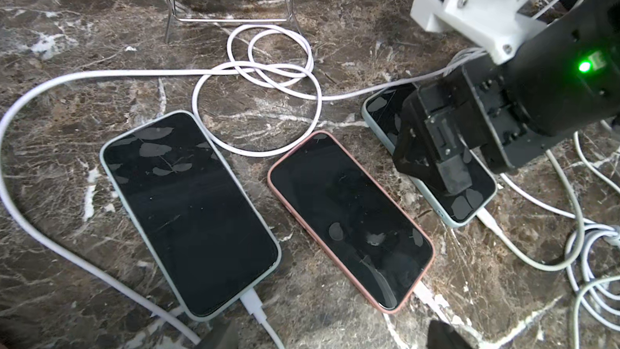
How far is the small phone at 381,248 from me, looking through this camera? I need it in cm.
21.9 centimetres, roughly.
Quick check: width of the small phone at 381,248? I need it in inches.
I'd say 2.9 inches.
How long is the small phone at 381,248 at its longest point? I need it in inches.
around 5.9 inches
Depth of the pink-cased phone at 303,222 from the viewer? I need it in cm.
Depth: 21.5 centimetres.
